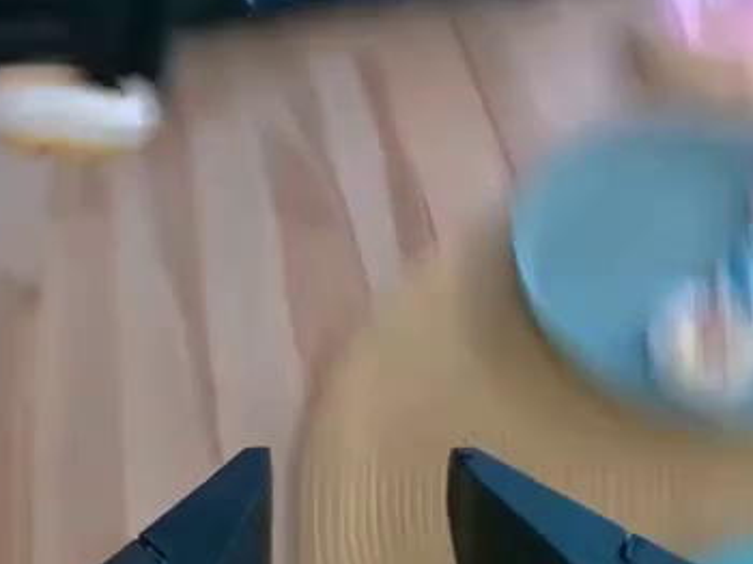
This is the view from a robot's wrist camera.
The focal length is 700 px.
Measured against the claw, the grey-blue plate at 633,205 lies right.
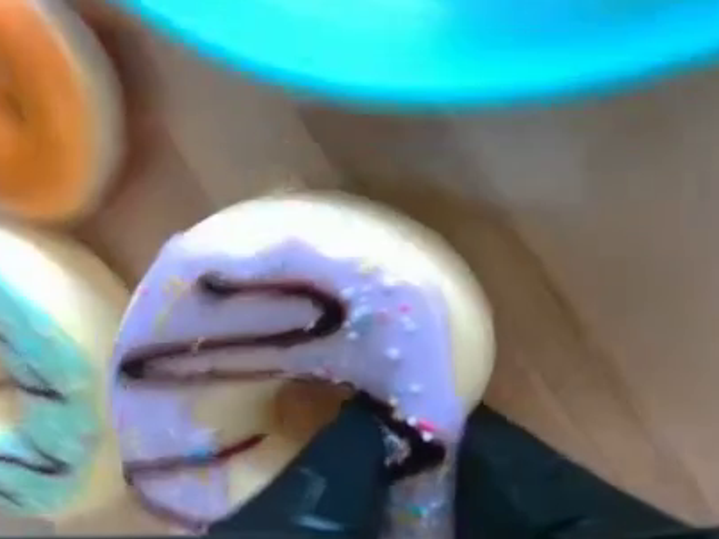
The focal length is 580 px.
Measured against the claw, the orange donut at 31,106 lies left.
